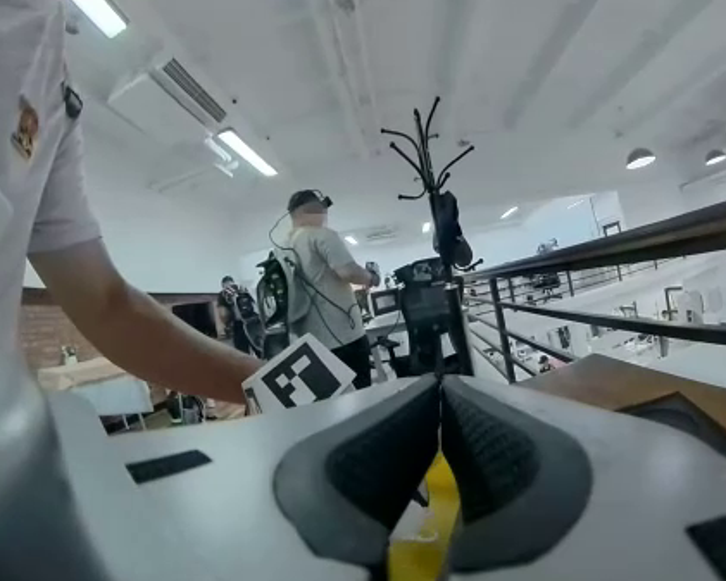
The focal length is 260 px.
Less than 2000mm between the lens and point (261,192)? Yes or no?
No.
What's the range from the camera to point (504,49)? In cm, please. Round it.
236cm.
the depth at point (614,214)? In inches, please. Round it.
182in.
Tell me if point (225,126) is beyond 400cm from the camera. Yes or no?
No.
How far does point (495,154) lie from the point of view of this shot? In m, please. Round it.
4.54m.
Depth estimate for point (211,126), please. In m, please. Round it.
2.63m.
